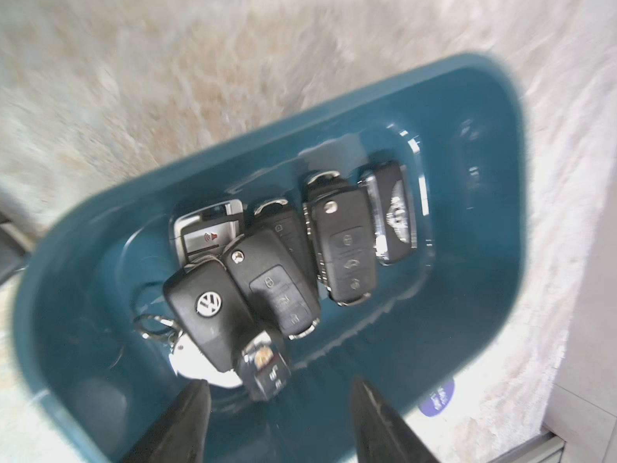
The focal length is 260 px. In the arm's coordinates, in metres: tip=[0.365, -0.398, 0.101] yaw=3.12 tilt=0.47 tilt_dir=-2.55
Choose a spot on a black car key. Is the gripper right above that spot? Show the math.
Black car key: at (274, 286)
Spot straight below the gripper: (250, 331)
Gap right in the image ≈ 0.014 m
Gap up in the image ≈ 0.020 m
Image right, in the arm's axes = (cos(yaw), sin(yaw)) = (cos(3.12), sin(3.12)) = (-1.000, 0.022)
Image up, in the arm's axes = (-sin(yaw), cos(yaw)) = (-0.022, -1.000)
Move = gap right · image right + gap up · image up = 0.014 · (-1.000, 0.022) + 0.020 · (-0.022, -1.000) = (-0.014, -0.020) m
New position = tip + move = (0.365, -0.398) + (-0.014, -0.020) = (0.351, -0.418) m
Length of the move = √((-0.014)² + (-0.020)²) = 0.024 m
Lined up (within 0.02 m)? 0.024 ≥ 0.02, so no
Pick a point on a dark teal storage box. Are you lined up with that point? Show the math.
Dark teal storage box: at (438, 118)
Spot straight below the gripper: (250, 331)
Gap right in the image ≈ 0.126 m
Gap up in the image ≈ 0.105 m
Image right, in the arm's axes = (cos(yaw), sin(yaw)) = (cos(3.12), sin(3.12)) = (-1.000, 0.022)
Image up, in the arm's axes = (-sin(yaw), cos(yaw)) = (-0.022, -1.000)
Move = gap right · image right + gap up · image up = 0.126 · (-1.000, 0.022) + 0.105 · (-0.022, -1.000) = (-0.128, -0.102) m
New position = tip + move = (0.365, -0.398) + (-0.128, -0.102) = (0.237, -0.500) m
Length of the move = √((-0.128)² + (-0.102)²) = 0.164 m
Lined up (within 0.02 m)? 0.164 ≥ 0.02, so no
